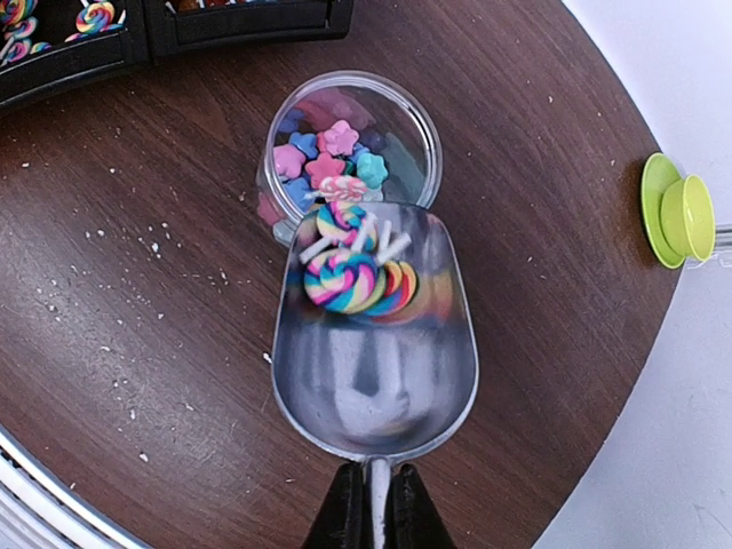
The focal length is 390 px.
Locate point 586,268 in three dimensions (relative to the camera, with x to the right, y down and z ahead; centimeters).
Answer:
(21.9, -0.4, 35.5)

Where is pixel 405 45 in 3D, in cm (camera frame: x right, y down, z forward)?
(2.8, -19.0, 28.7)

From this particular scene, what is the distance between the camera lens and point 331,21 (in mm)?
201

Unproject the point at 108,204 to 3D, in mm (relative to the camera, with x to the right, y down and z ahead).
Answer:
(-172, -44, 210)

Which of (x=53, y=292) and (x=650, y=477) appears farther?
(x=650, y=477)

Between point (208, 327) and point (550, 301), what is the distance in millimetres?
290

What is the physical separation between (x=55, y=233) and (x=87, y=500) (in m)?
0.191

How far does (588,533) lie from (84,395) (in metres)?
0.508

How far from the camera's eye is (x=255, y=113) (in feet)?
0.805

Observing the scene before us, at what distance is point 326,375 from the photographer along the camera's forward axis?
0.359 feet

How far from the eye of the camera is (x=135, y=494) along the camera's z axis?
0.686 feet

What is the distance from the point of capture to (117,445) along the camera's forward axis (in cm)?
20.7

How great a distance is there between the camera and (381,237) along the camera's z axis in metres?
0.136

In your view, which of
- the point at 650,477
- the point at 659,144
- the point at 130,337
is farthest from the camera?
the point at 659,144

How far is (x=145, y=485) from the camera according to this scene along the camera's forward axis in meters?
0.212

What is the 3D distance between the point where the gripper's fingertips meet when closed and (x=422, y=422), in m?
0.020

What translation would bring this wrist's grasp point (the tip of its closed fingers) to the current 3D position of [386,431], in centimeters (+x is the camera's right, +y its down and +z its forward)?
(0.2, -1.1, 0.8)

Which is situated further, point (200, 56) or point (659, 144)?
point (659, 144)

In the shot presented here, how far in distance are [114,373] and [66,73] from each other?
0.610ft

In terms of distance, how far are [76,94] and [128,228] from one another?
0.365 ft

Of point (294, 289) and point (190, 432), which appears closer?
point (294, 289)

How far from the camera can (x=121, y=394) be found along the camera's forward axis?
21.1 centimetres

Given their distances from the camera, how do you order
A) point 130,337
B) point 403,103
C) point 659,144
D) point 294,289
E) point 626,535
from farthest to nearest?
point 659,144
point 626,535
point 130,337
point 403,103
point 294,289

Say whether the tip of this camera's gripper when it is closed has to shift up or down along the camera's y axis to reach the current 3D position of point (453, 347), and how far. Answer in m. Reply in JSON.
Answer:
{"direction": "up", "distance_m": 0.031}

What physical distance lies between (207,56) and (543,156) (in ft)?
1.002

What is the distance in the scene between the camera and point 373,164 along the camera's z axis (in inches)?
9.46

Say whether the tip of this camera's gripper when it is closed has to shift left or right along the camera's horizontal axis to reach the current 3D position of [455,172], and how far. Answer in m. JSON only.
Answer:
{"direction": "right", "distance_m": 0.066}
